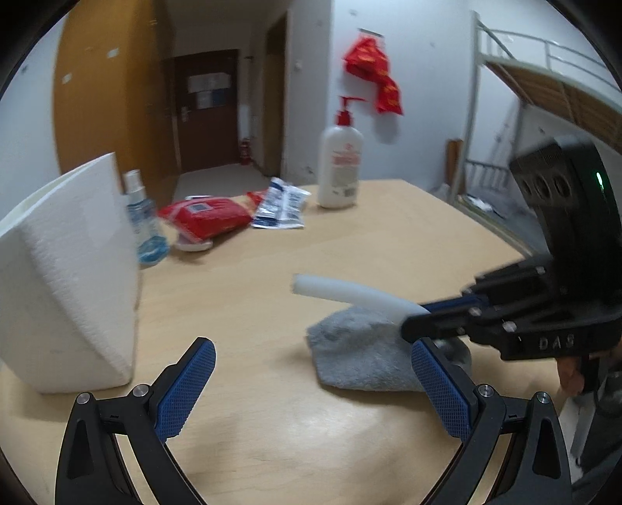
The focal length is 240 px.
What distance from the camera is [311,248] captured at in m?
0.313

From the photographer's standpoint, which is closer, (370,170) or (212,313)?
(212,313)

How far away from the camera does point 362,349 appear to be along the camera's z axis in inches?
6.53

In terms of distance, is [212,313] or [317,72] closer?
[212,313]

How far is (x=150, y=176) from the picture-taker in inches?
58.00

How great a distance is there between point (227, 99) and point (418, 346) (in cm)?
412.6

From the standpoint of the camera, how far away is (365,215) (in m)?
0.399

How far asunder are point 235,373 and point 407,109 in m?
2.054

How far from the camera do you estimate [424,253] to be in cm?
31.6

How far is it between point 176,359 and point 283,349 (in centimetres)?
9.7

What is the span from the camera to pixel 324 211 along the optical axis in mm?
405

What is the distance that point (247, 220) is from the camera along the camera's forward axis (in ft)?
1.125

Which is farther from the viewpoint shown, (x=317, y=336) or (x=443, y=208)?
(x=443, y=208)

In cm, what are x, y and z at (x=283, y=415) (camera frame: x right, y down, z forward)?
(-2.0, 10.3, 14.8)

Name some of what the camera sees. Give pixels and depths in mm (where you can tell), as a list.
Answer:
- grey sock (357,357): 165 mm
- foam box (66,272)

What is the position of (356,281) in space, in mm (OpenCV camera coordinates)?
(49, 12, 265)

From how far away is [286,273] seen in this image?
10.66 inches

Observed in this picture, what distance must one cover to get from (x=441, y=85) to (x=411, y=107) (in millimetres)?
482
